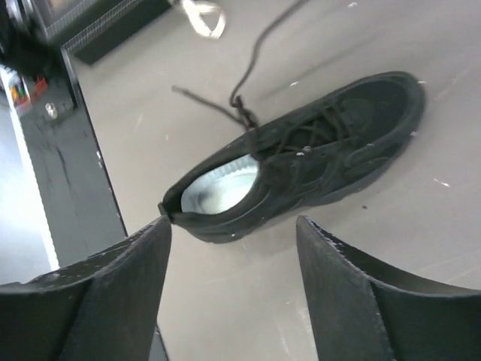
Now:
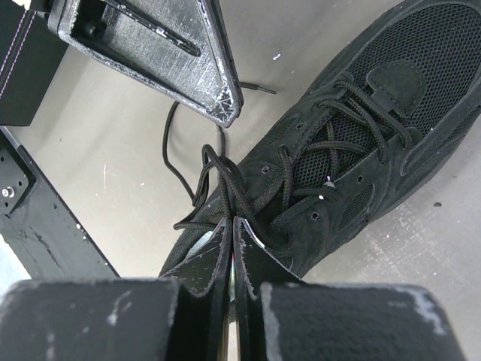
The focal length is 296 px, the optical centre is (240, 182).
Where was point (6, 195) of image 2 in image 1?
[48, 108]
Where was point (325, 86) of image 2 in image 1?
[320, 101]
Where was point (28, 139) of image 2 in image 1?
[85, 77]
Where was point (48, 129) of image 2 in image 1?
[106, 75]
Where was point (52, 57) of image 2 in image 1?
[136, 27]
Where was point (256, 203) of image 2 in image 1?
[262, 145]
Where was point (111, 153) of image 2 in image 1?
[151, 108]
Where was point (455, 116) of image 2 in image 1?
[383, 142]
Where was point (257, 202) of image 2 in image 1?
[263, 144]
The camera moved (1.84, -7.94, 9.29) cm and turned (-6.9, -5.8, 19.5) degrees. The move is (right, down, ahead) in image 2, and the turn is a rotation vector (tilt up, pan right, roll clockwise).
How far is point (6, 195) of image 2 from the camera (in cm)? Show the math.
Same point in image 1: (48, 108)
Lens distortion: small
Without the rotation = (48, 108) rotated by (6.9, 5.8, -19.5) degrees = (65, 137)
Parallax in x = 65 - 6 = 59 px
Pixels from centre = 65 - 240 = -175 px
Depth = (focal length · move right - pixels from centre · move ahead) / parallax = (296 · 1.84 - (-175) · 9.29) / 59 = (544.64 - (-1625.75)) / 59 = 2170.39 / 59 = 36.8 cm
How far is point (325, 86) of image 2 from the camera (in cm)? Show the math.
Same point in image 1: (320, 101)
Lens distortion: small
Without the rotation = (320, 101) rotated by (6.9, 5.8, -19.5) degrees = (316, 29)
Parallax in y = 29 - 86 = -57 px
Pixels from centre = 29 - 182 = -153 px
Depth = (focal length · move down - pixels from centre · move ahead) / parallax = (296 · (-7.94) - (-153) · 9.29) / (-57) = (-2350.24 - (-1421.37)) / (-57) = -928.87 / (-57) = 16.3 cm
